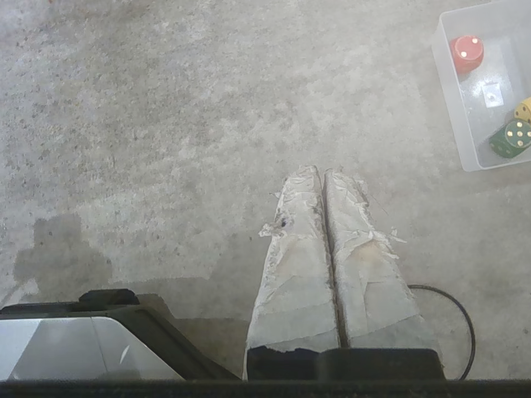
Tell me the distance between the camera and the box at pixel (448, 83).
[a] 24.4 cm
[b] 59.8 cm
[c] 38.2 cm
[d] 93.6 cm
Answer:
[b]
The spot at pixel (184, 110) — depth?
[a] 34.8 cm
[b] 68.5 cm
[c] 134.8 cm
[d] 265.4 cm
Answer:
[b]
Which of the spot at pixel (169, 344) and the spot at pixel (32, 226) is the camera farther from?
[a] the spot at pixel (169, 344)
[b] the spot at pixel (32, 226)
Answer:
[b]
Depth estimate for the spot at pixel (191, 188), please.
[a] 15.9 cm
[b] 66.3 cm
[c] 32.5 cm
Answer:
[b]
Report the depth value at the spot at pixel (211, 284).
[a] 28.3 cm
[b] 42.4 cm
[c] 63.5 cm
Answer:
[c]
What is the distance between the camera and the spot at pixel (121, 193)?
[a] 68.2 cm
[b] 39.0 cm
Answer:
[a]
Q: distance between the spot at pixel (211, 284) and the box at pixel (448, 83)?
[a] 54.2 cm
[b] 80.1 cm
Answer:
[a]
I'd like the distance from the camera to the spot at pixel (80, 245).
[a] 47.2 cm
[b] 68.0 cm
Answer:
[b]
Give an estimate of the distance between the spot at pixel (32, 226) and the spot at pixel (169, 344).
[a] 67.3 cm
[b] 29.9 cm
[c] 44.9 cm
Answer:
[c]
